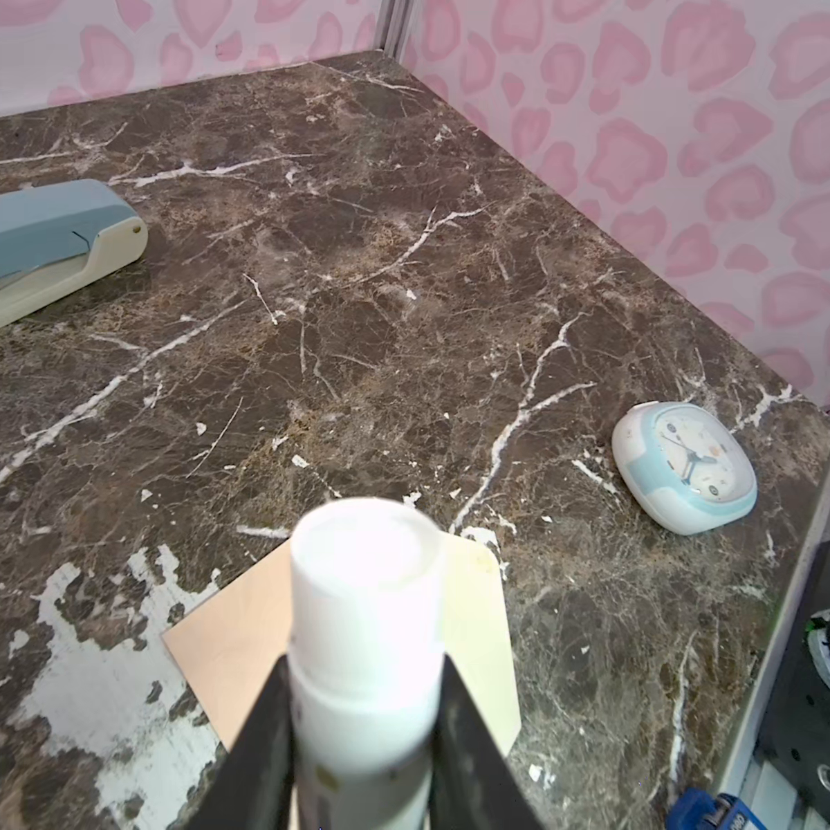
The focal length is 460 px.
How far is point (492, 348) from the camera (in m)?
0.409
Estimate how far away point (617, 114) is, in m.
0.546
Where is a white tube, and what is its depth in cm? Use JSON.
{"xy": [375, 701], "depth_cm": 6.4}
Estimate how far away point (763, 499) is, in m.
0.397
